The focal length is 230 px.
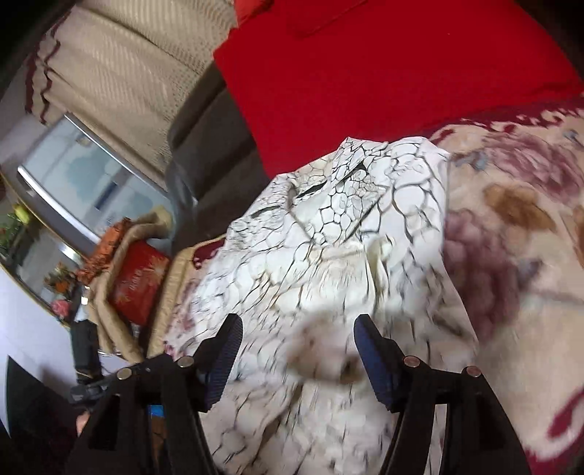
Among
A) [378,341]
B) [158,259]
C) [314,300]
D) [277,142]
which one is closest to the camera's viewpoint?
[378,341]

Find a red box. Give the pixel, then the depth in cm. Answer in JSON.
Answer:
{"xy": [141, 278], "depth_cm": 71.3}

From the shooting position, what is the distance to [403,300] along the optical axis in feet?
0.543

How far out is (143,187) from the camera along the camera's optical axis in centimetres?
109.3

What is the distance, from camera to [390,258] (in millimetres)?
195

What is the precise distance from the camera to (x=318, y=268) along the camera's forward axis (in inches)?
10.02

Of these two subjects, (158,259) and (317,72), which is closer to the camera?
(317,72)

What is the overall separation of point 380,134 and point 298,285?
12.42 inches

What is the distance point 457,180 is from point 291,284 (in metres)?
0.223

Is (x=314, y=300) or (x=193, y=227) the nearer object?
(x=314, y=300)

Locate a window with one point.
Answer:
(84, 179)

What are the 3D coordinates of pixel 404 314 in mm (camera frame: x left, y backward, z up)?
(-86, -158, -50)

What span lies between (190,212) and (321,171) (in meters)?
0.790

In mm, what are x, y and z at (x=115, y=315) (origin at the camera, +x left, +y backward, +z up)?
(638, -564, -220)

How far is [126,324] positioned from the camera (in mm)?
604

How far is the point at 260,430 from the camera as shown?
152 mm

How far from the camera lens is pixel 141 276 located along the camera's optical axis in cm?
71.7

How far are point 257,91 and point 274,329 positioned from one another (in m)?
0.502

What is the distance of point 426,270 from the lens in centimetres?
15.9
